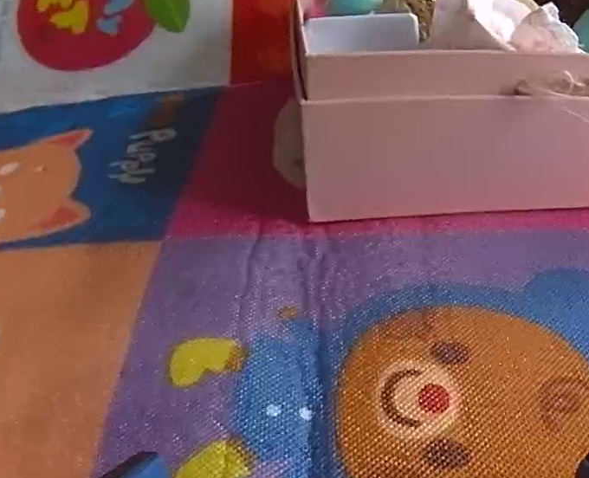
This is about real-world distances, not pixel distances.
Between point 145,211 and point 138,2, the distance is 23cm.
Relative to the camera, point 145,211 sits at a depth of 28cm.
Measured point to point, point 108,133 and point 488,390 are 27cm apart.
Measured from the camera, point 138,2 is 44cm away.
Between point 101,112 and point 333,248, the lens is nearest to point 333,248.
